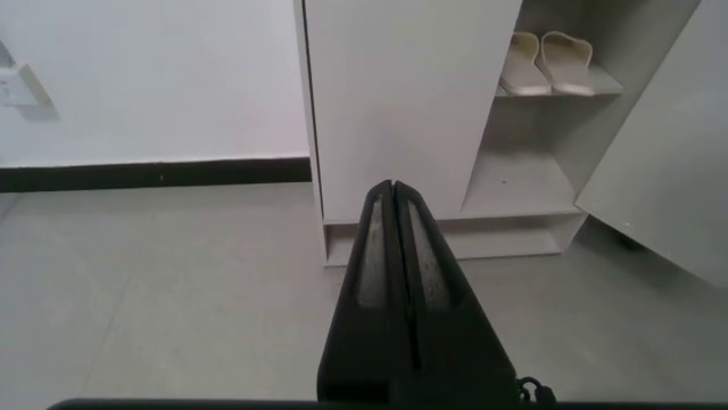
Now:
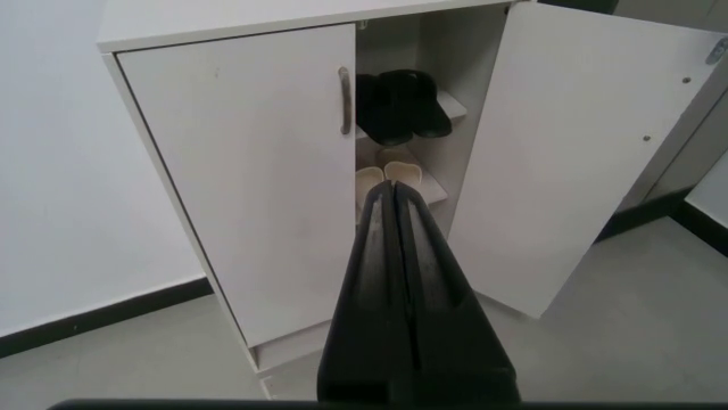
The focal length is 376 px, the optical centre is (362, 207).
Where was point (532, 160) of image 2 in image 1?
out of view
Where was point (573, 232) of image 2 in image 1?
out of view
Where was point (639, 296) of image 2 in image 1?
out of view
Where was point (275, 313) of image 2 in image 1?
[368, 177]
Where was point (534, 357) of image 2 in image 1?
[689, 345]
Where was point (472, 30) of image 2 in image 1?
out of view
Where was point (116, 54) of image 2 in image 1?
out of view
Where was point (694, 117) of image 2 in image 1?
out of view
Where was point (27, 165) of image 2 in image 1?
out of view
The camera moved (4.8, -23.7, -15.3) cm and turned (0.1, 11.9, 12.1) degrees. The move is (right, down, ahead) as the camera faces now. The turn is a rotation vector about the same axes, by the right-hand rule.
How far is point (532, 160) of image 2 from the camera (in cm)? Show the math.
Same point in image 1: out of view, so can't triangulate
Depth by eye ≈ 60.0 cm
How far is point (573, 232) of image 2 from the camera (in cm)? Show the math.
Same point in image 1: out of view, so can't triangulate
Depth by eye ≈ 63.9 cm
